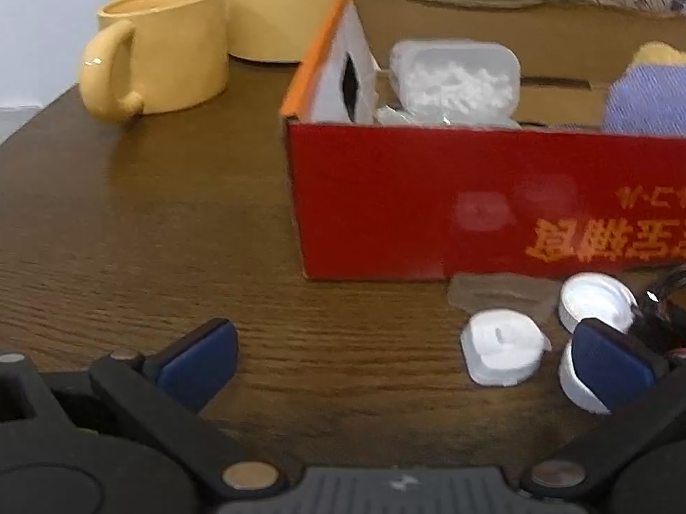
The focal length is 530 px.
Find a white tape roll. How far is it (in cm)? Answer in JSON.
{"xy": [500, 345], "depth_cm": 16.9}
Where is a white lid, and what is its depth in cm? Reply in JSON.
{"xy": [595, 295], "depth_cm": 18.7}
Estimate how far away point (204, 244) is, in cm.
22.5
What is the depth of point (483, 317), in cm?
18.0
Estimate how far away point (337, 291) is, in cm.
20.2
